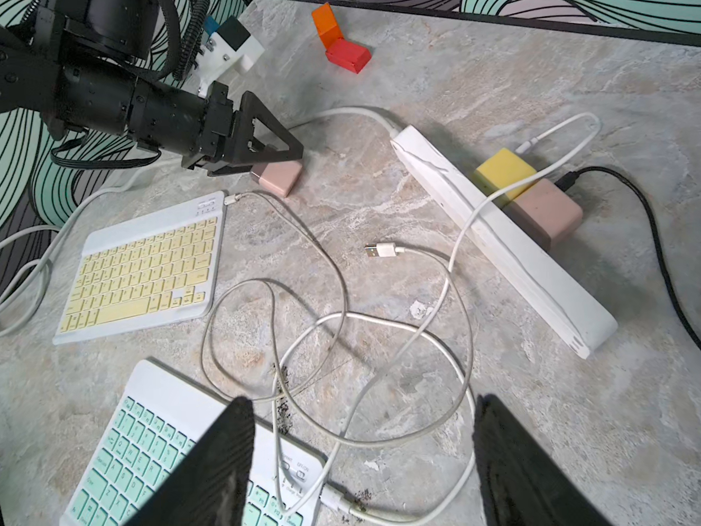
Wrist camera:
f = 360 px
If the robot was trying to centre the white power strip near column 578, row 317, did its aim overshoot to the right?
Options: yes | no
no
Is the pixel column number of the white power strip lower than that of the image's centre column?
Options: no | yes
no
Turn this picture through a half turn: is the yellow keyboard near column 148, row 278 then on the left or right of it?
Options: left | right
right
